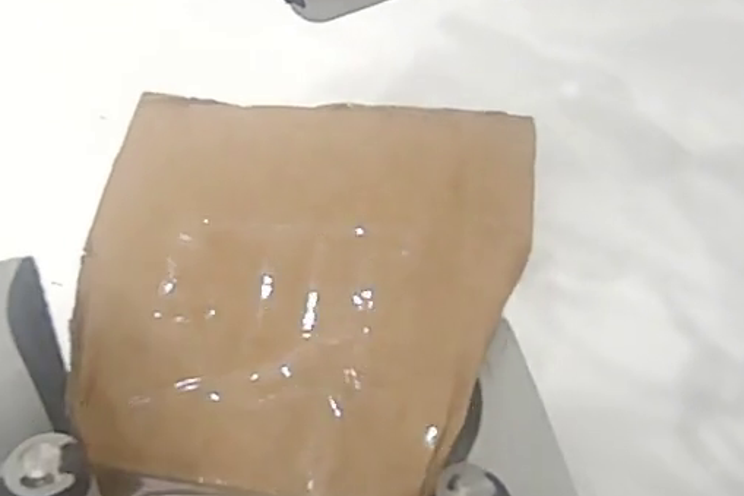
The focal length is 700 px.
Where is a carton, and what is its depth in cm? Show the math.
Pixel: (312, 262)
Opposite edges: (76, 294), (479, 368)
Size in pixels = √((479 - 76)² + (368 - 294)²) = 410 px
Actual size ≈ 6.8 cm
Depth = focal length · actual size / size in pixels = 700 · 6.8 / 410 = 11.6 cm
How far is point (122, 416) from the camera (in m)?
0.110
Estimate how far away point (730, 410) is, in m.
0.186
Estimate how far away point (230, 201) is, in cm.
12.8
